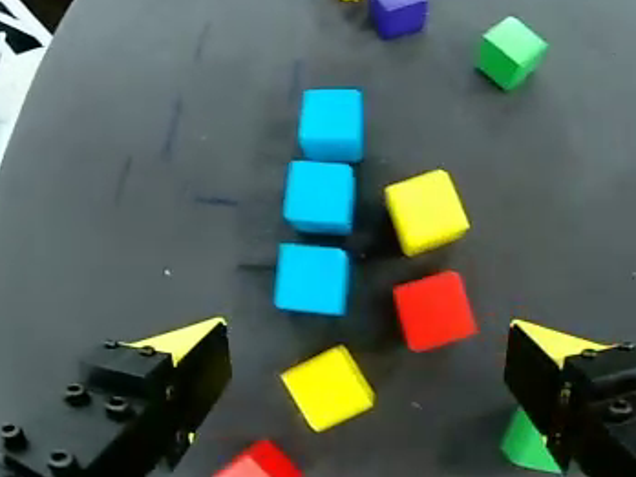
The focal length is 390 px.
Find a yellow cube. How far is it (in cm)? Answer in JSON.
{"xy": [428, 214], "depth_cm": 18.1}
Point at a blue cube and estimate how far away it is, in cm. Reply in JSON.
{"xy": [309, 273], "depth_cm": 17.4}
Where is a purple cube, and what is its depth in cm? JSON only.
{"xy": [399, 4], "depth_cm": 22.6}
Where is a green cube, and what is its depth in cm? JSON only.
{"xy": [514, 48], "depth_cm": 21.0}
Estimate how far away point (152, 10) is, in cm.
28.4
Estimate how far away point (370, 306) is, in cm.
19.7
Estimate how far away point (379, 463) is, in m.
0.167
